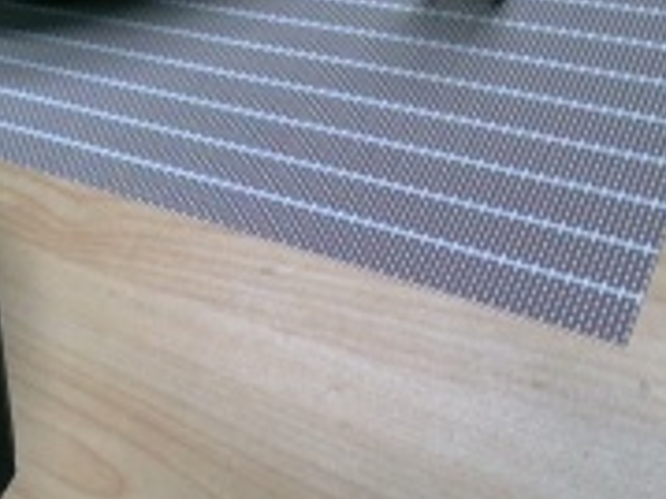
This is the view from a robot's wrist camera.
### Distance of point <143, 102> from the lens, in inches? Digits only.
9.5

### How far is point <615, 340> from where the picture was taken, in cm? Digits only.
17.0

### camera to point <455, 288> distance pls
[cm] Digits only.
18.4

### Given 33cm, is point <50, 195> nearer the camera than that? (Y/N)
Y.

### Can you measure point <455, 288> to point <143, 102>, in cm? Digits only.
11.5

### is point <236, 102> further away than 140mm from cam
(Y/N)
Y.

